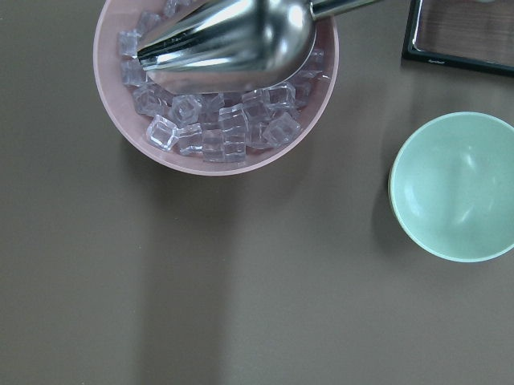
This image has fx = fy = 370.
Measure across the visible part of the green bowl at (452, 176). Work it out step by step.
True size ≈ 13.3 cm
Opposite edges: (451, 114), (451, 260)
Size in pixels = 260 - 114 = 146 px
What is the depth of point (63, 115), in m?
0.40
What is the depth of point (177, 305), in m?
0.40
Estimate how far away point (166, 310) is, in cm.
39.7
